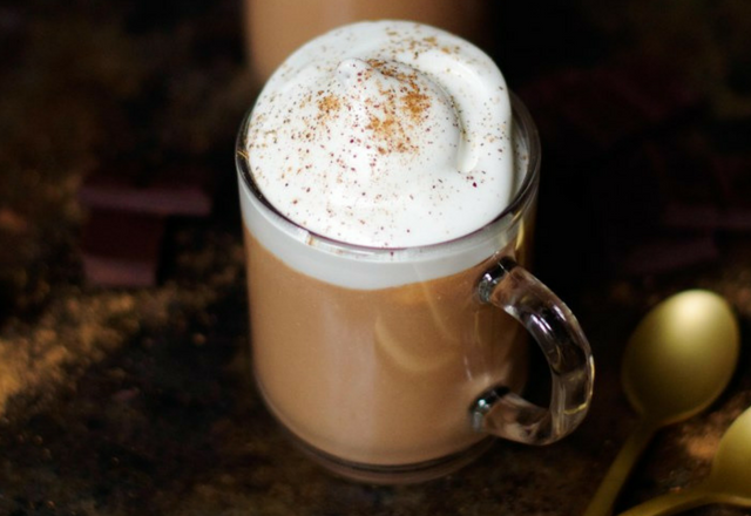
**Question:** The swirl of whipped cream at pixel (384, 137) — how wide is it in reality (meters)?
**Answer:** The swirl of whipped cream at pixel (384, 137): about 0.07 meters.

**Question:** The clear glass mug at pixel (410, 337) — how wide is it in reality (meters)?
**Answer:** The clear glass mug at pixel (410, 337): about 0.11 meters.

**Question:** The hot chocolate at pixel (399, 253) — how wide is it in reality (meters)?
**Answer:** The hot chocolate at pixel (399, 253): about 0.08 meters.

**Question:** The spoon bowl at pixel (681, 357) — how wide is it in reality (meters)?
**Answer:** The spoon bowl at pixel (681, 357): about 0.03 meters.

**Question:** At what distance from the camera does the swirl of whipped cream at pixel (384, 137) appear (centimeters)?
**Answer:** 46 centimeters, roughly.

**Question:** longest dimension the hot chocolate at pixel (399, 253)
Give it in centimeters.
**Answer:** 12 centimeters, roughly.

